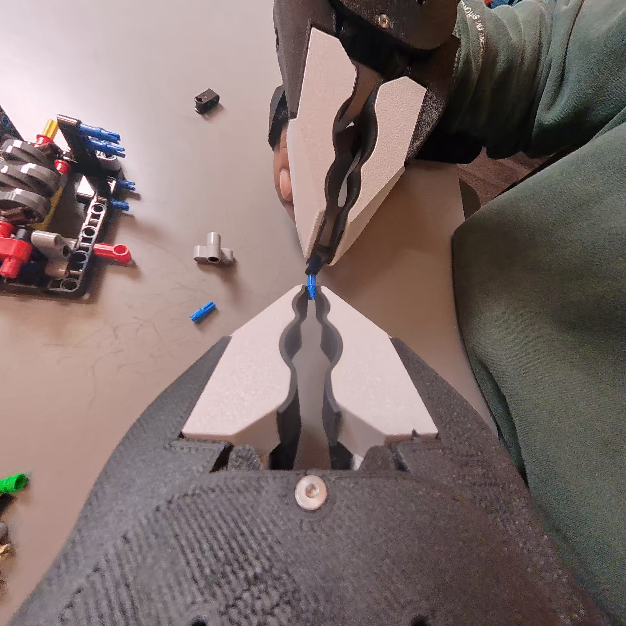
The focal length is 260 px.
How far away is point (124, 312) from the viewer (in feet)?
0.474

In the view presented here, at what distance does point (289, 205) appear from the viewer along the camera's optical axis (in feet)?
0.562

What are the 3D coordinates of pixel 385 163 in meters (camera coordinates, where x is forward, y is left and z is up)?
(0.136, -0.038, 0.077)

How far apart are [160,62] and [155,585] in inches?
12.04

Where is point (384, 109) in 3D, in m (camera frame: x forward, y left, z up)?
(0.132, -0.036, 0.103)

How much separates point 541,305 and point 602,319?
0.104 feet

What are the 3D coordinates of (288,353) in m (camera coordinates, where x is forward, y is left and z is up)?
(0.101, 0.010, -0.015)

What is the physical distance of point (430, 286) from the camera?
0.234 metres

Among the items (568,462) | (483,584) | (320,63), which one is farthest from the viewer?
(568,462)

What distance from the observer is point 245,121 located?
0.218 metres

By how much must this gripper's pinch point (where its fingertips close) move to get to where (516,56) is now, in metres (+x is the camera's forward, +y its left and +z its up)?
(0.086, -0.185, 0.218)

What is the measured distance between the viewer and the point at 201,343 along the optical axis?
15.4 centimetres

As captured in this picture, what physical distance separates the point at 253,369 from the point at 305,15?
0.516 ft

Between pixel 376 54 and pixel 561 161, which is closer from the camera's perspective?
pixel 376 54

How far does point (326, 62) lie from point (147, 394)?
18.5 cm

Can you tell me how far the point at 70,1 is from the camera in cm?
19.4

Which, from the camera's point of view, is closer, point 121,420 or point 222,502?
point 222,502

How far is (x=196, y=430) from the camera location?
0.065 metres

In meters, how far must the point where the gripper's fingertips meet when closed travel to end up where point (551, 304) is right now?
0.170

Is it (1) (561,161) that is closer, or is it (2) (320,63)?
(2) (320,63)

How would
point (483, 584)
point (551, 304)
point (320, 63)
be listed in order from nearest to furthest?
point (483, 584) < point (320, 63) < point (551, 304)

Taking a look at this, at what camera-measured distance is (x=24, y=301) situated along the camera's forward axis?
13.1cm

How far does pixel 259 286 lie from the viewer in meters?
0.178

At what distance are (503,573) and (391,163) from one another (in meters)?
0.152

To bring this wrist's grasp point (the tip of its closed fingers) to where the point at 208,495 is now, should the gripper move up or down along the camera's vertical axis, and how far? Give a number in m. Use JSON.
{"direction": "down", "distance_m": 0.049}

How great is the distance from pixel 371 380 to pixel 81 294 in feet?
0.499

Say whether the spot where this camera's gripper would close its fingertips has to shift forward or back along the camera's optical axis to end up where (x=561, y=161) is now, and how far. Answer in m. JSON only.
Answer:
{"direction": "forward", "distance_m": 0.053}
